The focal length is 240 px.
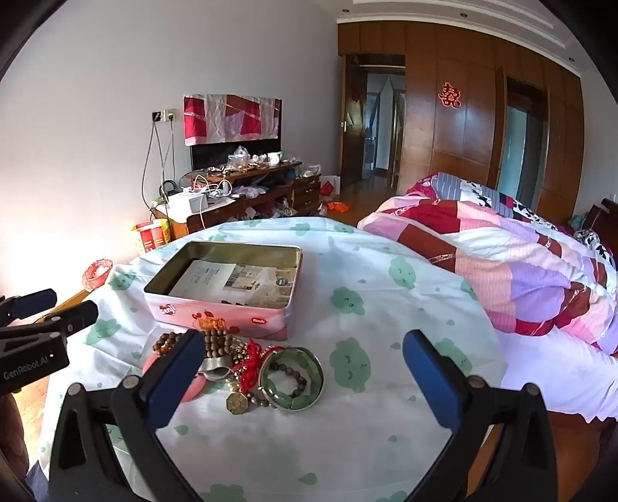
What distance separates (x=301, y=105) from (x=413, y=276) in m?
2.437

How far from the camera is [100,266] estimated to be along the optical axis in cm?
102.0

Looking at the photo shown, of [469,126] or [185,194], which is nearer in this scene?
[185,194]

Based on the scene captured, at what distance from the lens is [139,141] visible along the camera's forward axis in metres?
1.080

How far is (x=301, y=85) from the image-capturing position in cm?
198.5

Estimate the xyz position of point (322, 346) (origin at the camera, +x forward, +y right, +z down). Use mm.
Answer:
(253, 23, 93)

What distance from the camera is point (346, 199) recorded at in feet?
9.400

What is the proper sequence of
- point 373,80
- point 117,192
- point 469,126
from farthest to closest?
point 373,80 > point 469,126 > point 117,192

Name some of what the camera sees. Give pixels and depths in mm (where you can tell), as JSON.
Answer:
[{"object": "green glassy bangle", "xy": [292, 379]}, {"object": "gold eight-sided charm", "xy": [236, 404], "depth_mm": 184}]

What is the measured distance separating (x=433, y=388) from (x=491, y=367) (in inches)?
8.62

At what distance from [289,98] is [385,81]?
2.371 meters

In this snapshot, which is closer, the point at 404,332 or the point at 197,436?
the point at 197,436

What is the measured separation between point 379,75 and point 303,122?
2165 mm

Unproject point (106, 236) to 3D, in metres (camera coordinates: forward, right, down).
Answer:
(1.116, -1.236, -0.169)

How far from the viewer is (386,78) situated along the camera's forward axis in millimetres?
2881

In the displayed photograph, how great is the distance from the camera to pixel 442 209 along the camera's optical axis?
0.756 m

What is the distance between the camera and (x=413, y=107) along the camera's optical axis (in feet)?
7.275

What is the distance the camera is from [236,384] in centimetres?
20.2
